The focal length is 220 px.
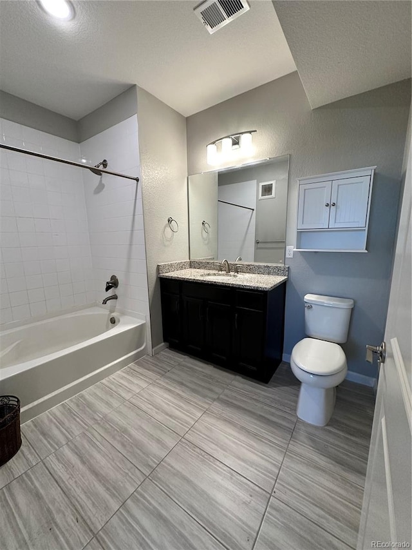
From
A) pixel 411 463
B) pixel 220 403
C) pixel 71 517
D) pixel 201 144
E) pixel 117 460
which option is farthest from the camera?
pixel 201 144

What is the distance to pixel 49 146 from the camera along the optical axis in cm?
238

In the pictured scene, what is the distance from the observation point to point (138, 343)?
2.33m

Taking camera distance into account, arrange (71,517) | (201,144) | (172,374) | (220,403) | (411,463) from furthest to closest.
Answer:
(201,144) > (172,374) > (220,403) > (71,517) > (411,463)

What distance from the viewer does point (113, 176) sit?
90.7 inches

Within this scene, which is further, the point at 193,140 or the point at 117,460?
the point at 193,140

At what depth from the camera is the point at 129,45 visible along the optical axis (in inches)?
61.8

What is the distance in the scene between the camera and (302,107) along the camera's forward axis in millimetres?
1847

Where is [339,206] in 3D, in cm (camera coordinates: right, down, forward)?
(104, -53, 167)

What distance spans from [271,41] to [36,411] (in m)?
3.19

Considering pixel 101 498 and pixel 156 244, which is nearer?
pixel 101 498

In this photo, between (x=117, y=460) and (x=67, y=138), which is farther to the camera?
(x=67, y=138)

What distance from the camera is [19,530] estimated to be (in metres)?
0.97

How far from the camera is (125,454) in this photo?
1305mm

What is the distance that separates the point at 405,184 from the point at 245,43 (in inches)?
64.9

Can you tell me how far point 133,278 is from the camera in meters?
2.37

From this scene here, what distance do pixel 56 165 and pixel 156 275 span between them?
168cm

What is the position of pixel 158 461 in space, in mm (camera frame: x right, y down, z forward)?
(-282, 1092, 1265)

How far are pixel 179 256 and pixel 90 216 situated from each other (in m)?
1.23

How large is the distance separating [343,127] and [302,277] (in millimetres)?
1244

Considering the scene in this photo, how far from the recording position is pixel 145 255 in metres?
2.21

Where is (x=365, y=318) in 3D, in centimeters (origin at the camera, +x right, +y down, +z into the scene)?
(133, 37, 180)

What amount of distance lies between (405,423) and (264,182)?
2.10 m
